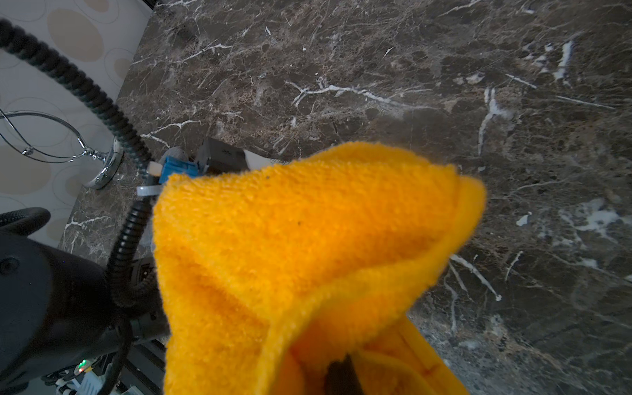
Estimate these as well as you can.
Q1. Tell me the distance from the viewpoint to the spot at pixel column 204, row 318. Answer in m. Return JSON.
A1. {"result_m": 0.080}

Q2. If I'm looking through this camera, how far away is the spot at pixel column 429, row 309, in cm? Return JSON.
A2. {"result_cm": 22.4}

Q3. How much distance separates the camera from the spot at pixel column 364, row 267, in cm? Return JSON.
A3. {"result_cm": 6.3}

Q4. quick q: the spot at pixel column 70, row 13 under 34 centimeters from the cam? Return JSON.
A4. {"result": false}

